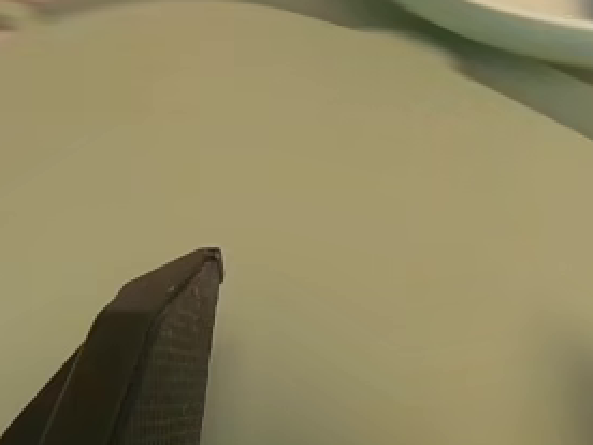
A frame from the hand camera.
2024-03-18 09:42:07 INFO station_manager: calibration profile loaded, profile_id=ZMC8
**Question:** Please give distance of the spot at (x=364, y=334) from point (x=106, y=95).
**Answer:** About 11.1 centimetres.

**Question:** Camera distance of the spot at (x=364, y=334)?
**Answer:** About 17.0 centimetres.

**Question:** Give me the range from the camera to point (x=67, y=136).
**Answer:** About 22.7 centimetres.

**Question:** Is point (x=413, y=65) or is point (x=548, y=166) the farther one from the camera?
**Answer:** Point (x=413, y=65).

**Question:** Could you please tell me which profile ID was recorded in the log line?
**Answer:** The recorded profile ID is ZMC8.

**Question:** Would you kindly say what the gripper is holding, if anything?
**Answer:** The gripper does not appear to be holding anything.

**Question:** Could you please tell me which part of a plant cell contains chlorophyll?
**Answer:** The chloroplast

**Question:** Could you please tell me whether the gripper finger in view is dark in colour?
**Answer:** Yes, it is dark.

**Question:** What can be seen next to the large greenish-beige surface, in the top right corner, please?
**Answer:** A white object with a curved rim

